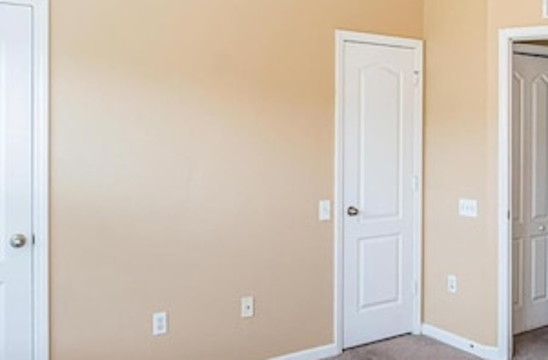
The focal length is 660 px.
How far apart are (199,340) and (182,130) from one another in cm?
123

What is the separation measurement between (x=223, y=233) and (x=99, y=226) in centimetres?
71

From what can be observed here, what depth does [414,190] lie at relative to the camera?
15.5ft

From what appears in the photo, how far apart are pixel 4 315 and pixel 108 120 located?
3.51 ft

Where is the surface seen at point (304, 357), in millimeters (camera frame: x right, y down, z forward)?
(216, 1138, 4370)

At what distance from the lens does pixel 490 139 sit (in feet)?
13.7

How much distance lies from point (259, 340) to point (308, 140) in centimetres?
128

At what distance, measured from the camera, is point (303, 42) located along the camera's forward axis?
13.8 feet

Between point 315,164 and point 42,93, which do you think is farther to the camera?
point 315,164

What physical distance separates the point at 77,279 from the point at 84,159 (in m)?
0.62

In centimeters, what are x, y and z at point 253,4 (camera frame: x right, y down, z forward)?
(-12, -108, 403)

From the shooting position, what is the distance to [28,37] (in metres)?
3.45

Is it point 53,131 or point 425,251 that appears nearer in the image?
point 53,131

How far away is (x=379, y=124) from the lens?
4560 millimetres

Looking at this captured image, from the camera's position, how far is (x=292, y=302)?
4314 mm

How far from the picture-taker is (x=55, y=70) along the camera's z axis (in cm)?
353

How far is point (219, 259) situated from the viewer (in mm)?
4041

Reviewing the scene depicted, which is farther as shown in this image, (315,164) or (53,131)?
(315,164)

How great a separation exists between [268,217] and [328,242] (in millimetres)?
500

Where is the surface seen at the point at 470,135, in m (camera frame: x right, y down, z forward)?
(1.33, -0.30, 4.33)

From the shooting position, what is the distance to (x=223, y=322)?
408cm
